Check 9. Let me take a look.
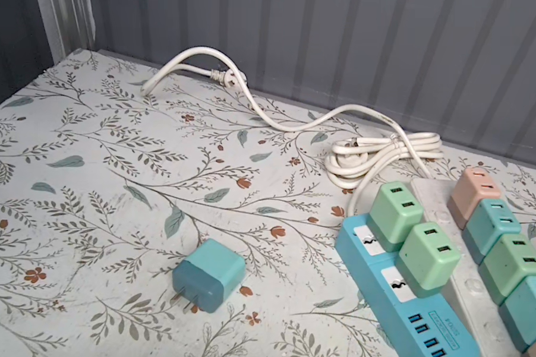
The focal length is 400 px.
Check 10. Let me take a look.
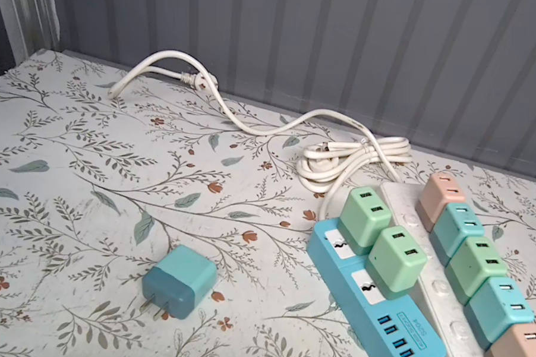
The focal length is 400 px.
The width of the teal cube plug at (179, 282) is 4.5 centimeters.
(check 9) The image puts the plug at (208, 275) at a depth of 31.5 centimeters.
